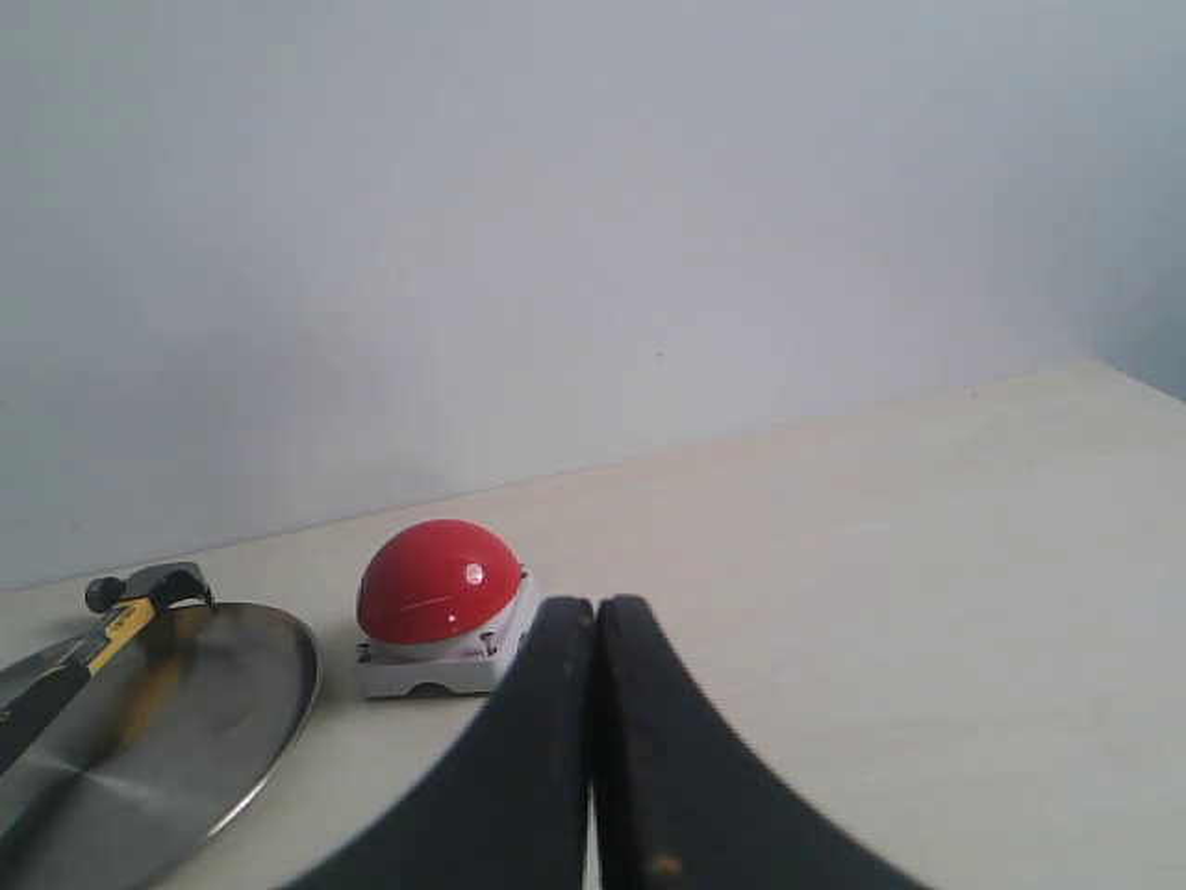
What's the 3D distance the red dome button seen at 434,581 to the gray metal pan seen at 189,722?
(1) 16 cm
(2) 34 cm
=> 1
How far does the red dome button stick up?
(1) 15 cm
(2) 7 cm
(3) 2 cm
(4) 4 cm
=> 2
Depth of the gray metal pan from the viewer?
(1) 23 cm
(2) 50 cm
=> 2
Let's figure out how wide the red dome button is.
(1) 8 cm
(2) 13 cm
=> 1
